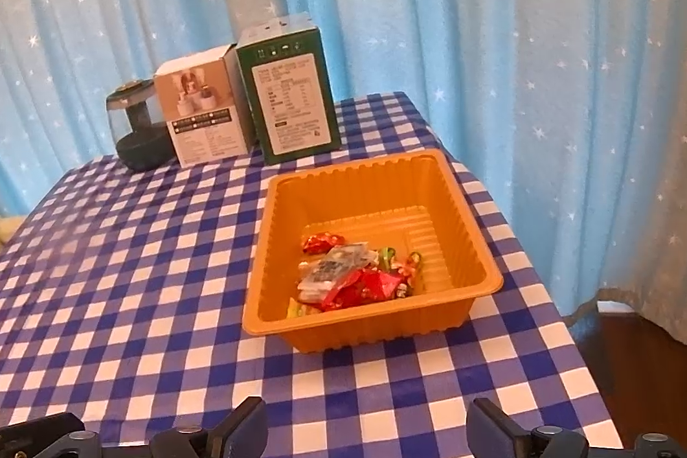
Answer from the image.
Tell me if the orange plastic tray @ [402, 200] would slide into a 300 mm opening without touching the sides. Yes
How far into the scene is the green box @ [280, 54], counting from the camera? A rough figure will do. 652 mm
Depth of the orange plastic tray @ [402, 200] from the viewer? A rough figure will do. 602 mm
How distant is the green box @ [280, 54] from the orange plastic tray @ [402, 200]? A rough figure will do. 296 mm
